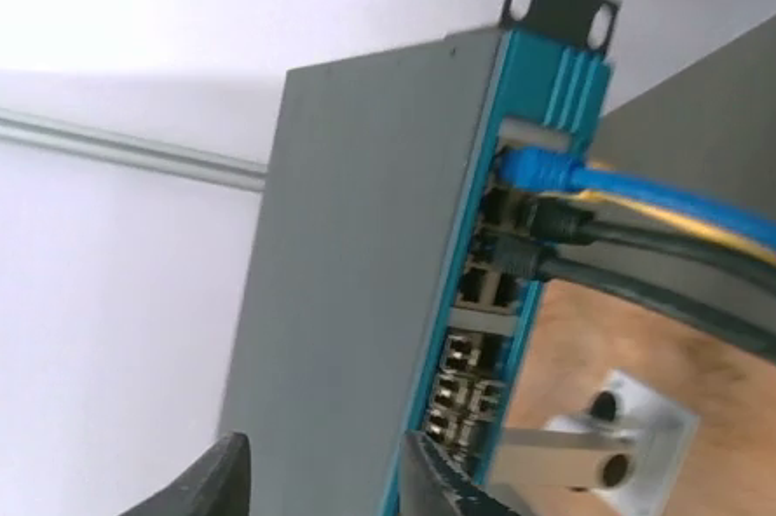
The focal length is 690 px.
- How much lateral travel brings the tool tip in line with the blue plug @ <544, 169>?
- 6.6 centimetres right
- how far left or right do the fingers have to go to be in line with the metal bracket @ <605, 452>
- 18.8 centimetres right
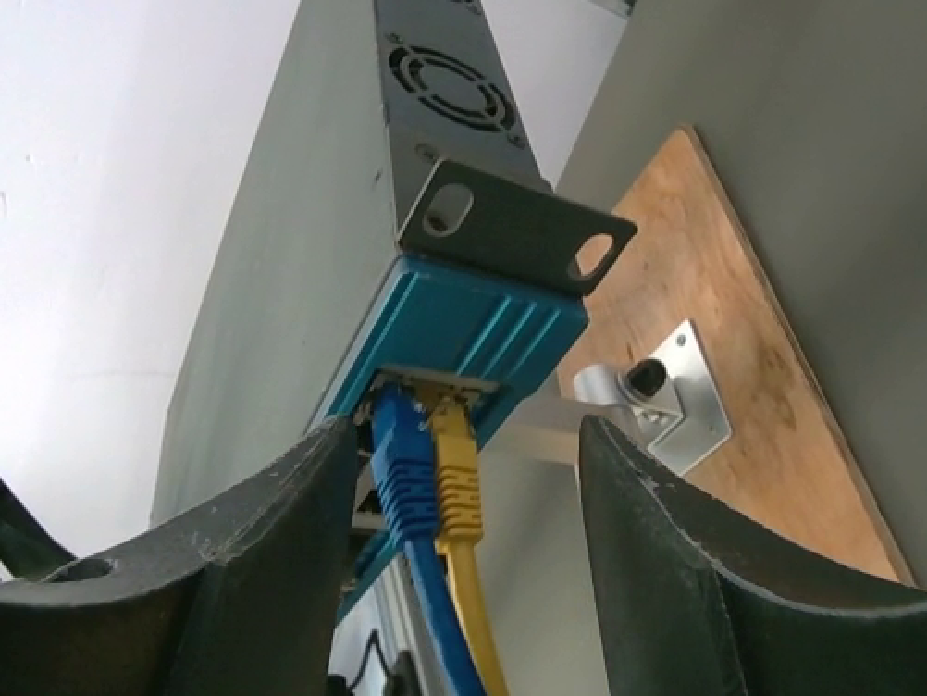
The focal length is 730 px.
- How much lateral travel brings the tool tip in line with the blue plug @ <400, 448>?
- 1.4 centimetres left
- how far left or right do the fingers have to go to be in line with the yellow plug @ <454, 471>
- 0.3 centimetres left
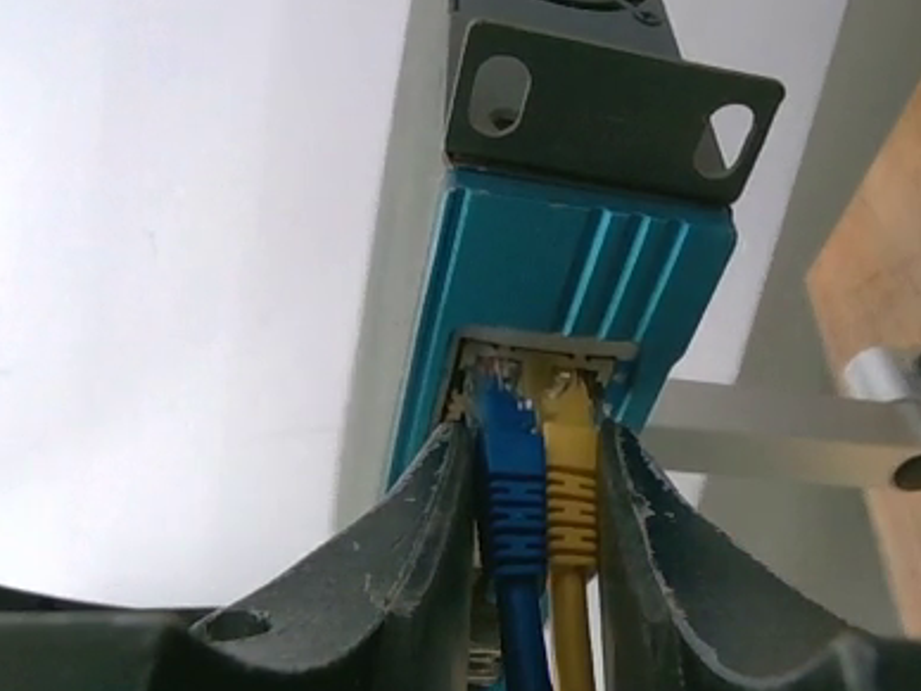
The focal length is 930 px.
- How much lateral travel brings the tool tip in line with the teal-faced dark switch @ <577, 269>?
- 0.6 centimetres right
- how far left or right do the fingers have to go to be in line with the plugs @ <566, 483>
- 0.4 centimetres right
